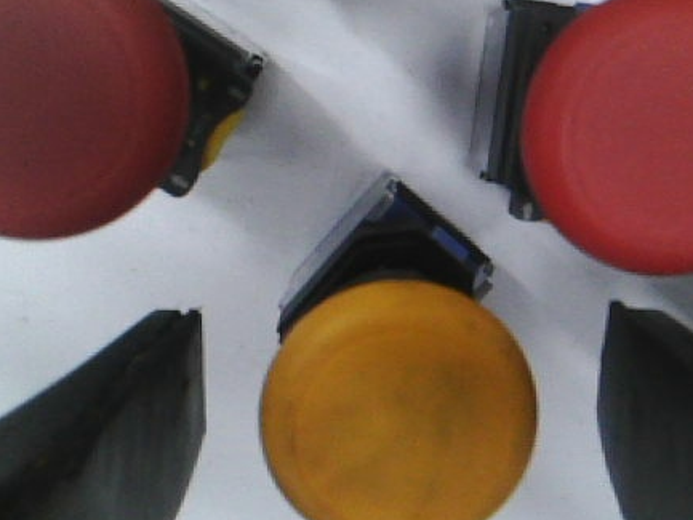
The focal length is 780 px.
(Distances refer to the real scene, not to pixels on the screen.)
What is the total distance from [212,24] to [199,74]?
35 millimetres

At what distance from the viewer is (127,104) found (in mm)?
98

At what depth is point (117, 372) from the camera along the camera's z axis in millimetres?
99

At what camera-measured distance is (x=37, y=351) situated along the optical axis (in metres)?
0.19

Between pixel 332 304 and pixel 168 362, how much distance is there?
22mm

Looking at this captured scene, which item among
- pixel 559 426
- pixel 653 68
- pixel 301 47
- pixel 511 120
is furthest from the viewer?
pixel 559 426

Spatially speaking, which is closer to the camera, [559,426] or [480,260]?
[480,260]

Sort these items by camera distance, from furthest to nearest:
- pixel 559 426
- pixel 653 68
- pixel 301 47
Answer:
1. pixel 559 426
2. pixel 301 47
3. pixel 653 68

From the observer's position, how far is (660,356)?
0.10 m

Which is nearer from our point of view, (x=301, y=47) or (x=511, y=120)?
(x=511, y=120)

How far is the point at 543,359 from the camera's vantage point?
18.7 centimetres

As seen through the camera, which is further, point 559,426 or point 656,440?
point 559,426

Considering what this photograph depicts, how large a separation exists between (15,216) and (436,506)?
67mm

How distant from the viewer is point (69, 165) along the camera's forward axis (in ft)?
0.33

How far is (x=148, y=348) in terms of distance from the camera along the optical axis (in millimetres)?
106

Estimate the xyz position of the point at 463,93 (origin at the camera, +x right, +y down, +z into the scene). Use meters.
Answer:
(0.026, -0.037, 0.171)

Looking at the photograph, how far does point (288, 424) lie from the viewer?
10.9 centimetres

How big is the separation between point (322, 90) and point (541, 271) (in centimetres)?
6.6

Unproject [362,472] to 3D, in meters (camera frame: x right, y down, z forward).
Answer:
(0.002, 0.029, 0.110)

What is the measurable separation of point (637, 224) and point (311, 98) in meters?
0.09

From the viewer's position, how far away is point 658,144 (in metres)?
0.10

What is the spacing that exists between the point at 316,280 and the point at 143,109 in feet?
0.20

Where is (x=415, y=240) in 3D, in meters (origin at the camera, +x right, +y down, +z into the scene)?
(0.013, -0.004, 0.149)
